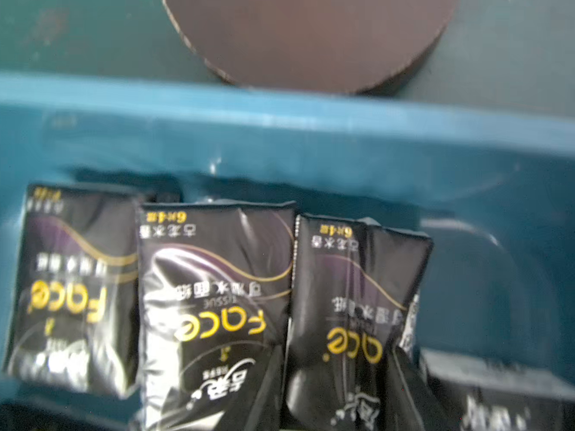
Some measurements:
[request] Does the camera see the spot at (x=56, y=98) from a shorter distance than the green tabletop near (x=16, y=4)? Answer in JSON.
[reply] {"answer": true}
